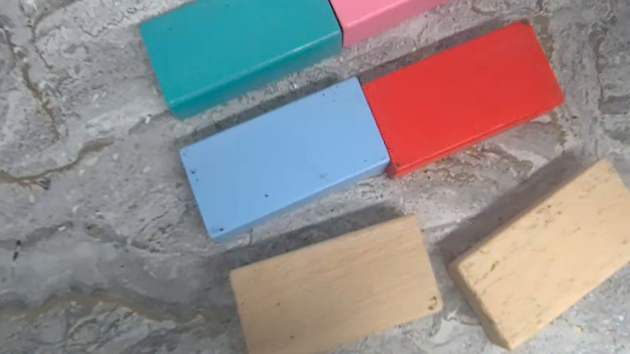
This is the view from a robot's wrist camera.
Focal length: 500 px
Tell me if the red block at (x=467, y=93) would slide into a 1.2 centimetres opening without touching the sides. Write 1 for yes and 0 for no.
0
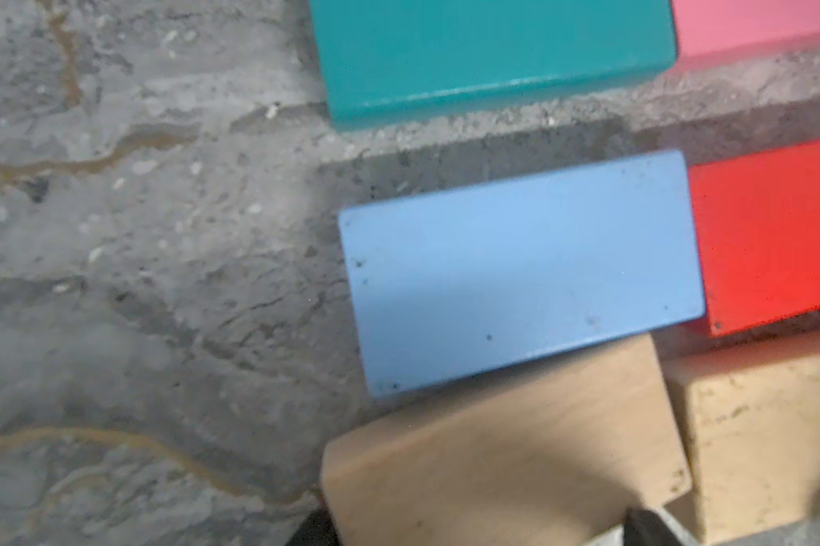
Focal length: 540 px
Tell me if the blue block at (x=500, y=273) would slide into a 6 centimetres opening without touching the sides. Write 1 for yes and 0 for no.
1
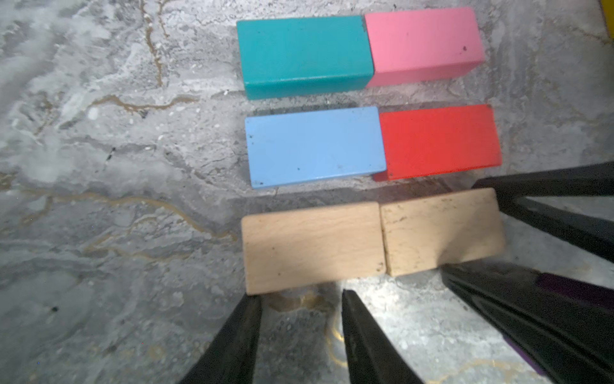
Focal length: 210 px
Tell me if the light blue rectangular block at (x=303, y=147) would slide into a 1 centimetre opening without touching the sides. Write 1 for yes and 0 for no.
0
